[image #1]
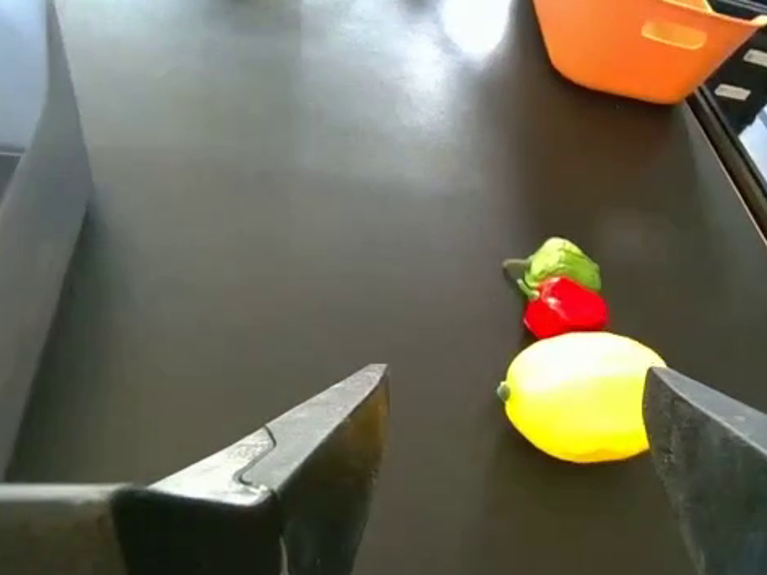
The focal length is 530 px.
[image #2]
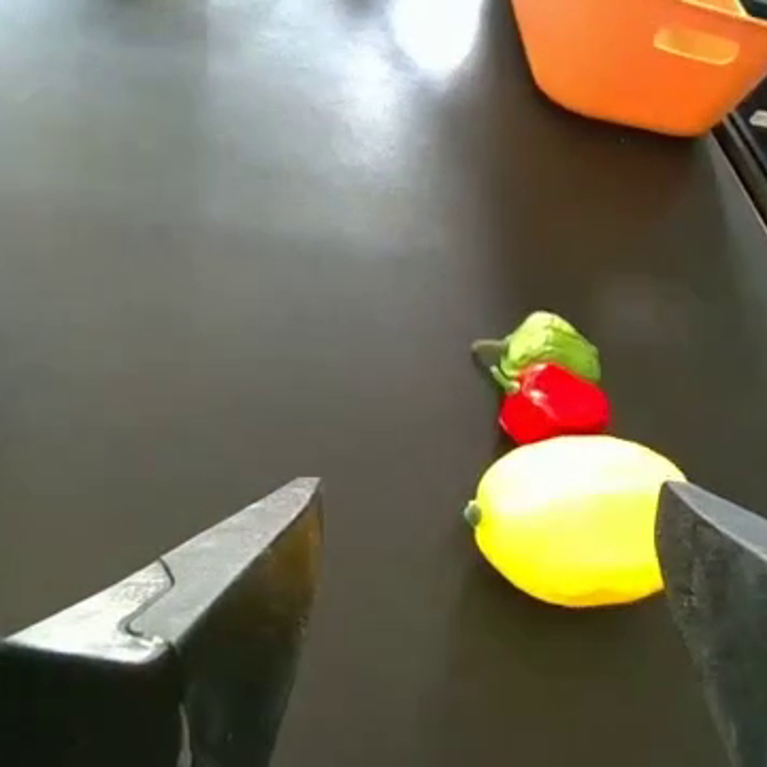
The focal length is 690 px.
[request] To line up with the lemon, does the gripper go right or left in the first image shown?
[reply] right
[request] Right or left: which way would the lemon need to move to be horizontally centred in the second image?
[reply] left
